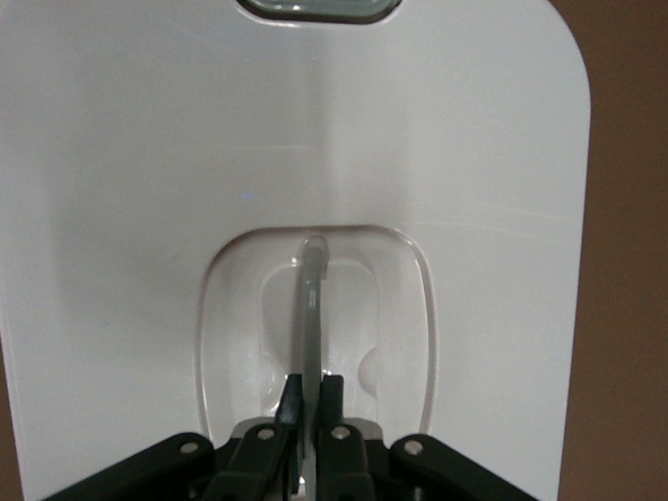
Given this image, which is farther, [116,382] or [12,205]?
[116,382]

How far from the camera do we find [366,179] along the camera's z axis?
21.1cm

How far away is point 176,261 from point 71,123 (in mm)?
74

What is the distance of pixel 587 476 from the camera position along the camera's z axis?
0.392 m

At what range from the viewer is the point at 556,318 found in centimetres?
23.6

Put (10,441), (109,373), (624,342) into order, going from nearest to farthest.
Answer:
(109,373), (10,441), (624,342)

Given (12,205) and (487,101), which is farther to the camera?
(487,101)

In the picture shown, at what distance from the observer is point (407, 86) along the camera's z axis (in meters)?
0.204

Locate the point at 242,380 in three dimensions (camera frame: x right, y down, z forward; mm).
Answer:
(-44, 63, 213)

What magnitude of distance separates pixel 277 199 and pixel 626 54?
0.287 meters

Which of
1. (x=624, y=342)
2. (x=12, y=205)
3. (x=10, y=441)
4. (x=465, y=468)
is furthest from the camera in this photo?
(x=624, y=342)

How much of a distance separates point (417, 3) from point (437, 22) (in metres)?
0.012

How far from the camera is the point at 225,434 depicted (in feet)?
0.790

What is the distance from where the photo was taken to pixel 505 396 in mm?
240

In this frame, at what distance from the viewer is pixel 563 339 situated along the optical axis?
0.239 metres

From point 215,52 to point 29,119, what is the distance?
8.2cm

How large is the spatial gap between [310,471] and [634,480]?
15.96 inches

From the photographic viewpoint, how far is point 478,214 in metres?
0.222

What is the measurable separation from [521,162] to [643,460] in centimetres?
35.2

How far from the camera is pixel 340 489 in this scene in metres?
0.089

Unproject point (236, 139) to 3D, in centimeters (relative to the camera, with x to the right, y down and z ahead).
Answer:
(-4.4, -5.0, 20.0)

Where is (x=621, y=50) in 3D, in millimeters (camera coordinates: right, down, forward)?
(208, -145, 310)

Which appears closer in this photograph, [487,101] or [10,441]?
[487,101]
